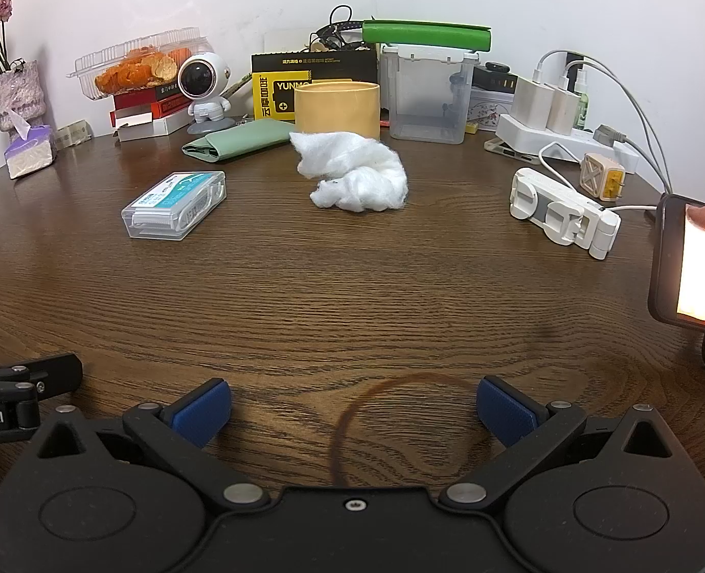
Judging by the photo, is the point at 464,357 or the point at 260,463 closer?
the point at 260,463

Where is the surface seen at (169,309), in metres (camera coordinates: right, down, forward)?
(-0.107, 0.013, 0.206)

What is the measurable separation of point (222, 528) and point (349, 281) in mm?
184

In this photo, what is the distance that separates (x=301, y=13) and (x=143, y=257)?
51.7 cm

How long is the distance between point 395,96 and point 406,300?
0.325 m

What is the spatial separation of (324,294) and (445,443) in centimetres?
10.9

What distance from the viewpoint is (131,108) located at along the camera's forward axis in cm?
54.0

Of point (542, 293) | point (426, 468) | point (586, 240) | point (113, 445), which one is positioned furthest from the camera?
point (586, 240)

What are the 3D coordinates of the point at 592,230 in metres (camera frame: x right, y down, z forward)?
(0.180, -0.043, 0.245)

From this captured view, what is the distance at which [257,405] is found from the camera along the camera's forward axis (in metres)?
0.155

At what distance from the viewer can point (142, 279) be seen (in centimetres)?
23.0

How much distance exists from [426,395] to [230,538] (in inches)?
4.93

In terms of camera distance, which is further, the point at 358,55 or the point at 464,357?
the point at 358,55

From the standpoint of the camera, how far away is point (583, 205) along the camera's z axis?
24.9 centimetres

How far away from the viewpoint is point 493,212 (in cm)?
30.0

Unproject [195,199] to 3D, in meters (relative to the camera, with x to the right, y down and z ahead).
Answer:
(-0.123, -0.069, 0.277)

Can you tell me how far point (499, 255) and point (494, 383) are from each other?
5.73 inches

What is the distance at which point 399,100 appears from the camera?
430 mm

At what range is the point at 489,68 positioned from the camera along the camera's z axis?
500 mm

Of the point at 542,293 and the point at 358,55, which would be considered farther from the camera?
the point at 358,55

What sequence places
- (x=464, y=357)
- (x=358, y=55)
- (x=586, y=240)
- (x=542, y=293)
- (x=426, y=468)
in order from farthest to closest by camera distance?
1. (x=358, y=55)
2. (x=586, y=240)
3. (x=542, y=293)
4. (x=464, y=357)
5. (x=426, y=468)

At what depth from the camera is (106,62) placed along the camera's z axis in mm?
477

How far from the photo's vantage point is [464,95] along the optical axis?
16.18 inches
